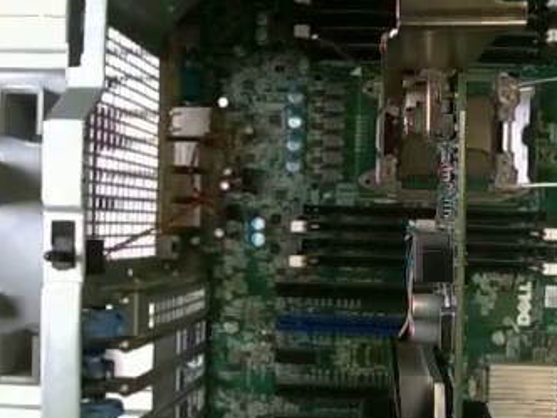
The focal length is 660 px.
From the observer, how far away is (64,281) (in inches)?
10.73

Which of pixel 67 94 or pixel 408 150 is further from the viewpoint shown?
pixel 408 150

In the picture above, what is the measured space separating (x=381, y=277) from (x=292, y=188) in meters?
0.08

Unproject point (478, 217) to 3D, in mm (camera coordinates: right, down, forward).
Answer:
(119, 5, 382)

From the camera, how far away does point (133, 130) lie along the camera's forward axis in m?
0.35

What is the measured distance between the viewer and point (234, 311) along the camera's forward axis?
41.5cm

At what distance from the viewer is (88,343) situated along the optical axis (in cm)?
30.7

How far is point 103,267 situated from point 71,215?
0.03 meters

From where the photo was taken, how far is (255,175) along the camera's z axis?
413 mm

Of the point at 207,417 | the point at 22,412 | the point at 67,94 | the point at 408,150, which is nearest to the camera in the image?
the point at 67,94

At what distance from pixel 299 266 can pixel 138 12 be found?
0.16 meters

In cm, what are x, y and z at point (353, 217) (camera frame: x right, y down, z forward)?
(4.6, 0.5, 39.8)

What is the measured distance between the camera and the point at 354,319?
0.40 metres

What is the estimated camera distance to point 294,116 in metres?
0.40

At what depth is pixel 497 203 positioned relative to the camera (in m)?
0.38

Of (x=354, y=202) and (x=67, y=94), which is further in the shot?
(x=354, y=202)

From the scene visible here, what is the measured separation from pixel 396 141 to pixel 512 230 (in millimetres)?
87

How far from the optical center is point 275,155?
1.349 feet

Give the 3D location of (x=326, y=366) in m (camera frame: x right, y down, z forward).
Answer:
(0.030, 0.097, 0.401)

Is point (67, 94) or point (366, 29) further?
point (366, 29)

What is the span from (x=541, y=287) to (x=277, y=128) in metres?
0.19

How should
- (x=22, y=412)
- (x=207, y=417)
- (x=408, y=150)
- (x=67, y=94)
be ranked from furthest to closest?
(x=22, y=412)
(x=207, y=417)
(x=408, y=150)
(x=67, y=94)

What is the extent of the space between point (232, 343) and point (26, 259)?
151mm
